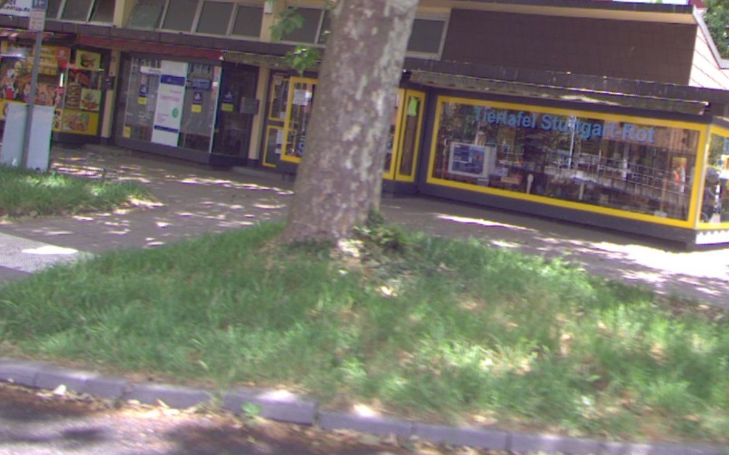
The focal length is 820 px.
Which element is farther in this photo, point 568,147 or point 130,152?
point 130,152

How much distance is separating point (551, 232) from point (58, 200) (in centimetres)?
702

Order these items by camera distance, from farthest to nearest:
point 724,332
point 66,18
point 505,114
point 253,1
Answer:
point 66,18, point 253,1, point 505,114, point 724,332

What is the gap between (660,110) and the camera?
40.5 ft

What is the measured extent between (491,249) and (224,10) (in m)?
12.1

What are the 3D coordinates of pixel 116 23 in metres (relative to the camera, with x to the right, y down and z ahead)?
(-5.88, -4.77, 20.63)

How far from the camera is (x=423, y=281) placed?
649cm

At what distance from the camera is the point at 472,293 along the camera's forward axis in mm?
6495

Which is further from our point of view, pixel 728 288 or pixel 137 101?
pixel 137 101

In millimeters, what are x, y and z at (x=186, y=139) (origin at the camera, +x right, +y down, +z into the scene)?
(-4149, -2039, 20300)

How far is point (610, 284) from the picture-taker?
8.42 meters

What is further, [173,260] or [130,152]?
[130,152]

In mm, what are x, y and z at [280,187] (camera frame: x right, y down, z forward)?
(-1552, -760, 16055)

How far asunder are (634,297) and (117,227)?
5.83 metres

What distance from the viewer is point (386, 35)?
6927mm

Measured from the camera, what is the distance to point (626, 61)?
14104 millimetres

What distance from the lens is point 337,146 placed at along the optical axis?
23.0 feet

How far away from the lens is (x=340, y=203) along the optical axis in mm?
7002

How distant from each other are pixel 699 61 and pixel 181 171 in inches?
409

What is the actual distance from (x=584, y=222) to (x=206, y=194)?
6.20 metres

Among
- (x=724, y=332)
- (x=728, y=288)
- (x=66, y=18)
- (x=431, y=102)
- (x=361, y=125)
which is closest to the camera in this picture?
(x=724, y=332)

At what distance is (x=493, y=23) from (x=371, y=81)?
9.33 metres

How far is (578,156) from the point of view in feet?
48.9
